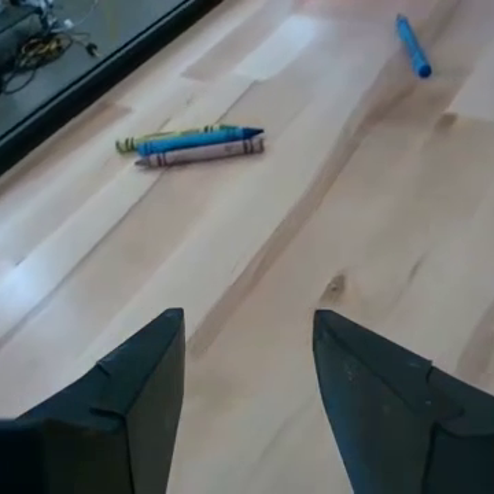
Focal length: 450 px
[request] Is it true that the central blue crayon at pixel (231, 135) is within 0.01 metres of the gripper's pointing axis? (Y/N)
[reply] N.
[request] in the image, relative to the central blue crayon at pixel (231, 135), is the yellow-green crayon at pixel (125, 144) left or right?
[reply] Left.
